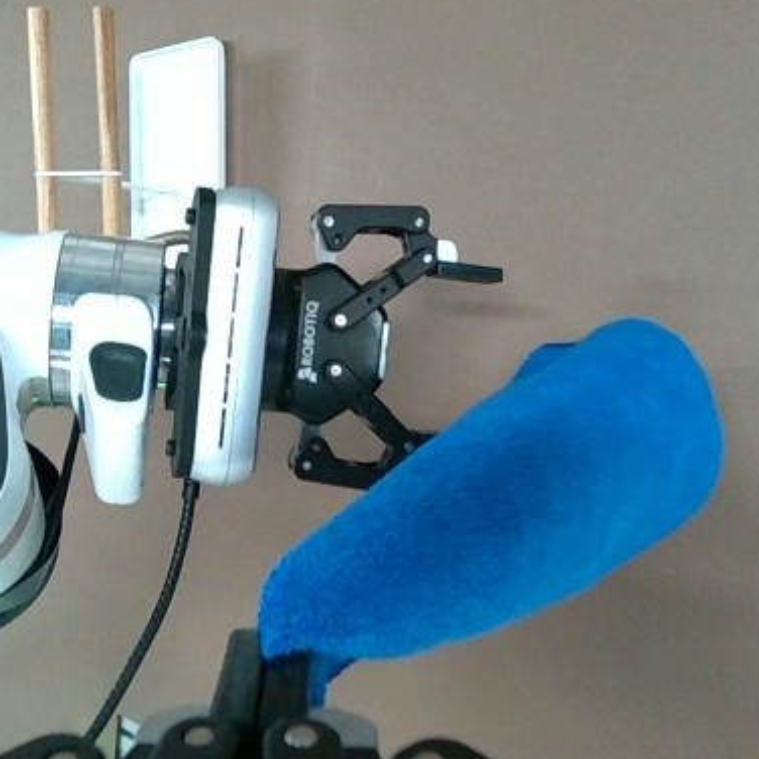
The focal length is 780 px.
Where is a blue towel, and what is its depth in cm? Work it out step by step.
Pixel: (574, 469)
Endpoints: (428, 444), (556, 600)
Span in pixels = √((556 - 428)² + (600 - 444)²) = 202 px
True span ≈ 4.6 cm
Distance from the camera = focal length · true span / span in pixels = 780 · 4.6 / 202 = 17.8 cm
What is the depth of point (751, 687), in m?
0.471
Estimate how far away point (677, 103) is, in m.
0.467
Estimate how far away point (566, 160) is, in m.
0.506
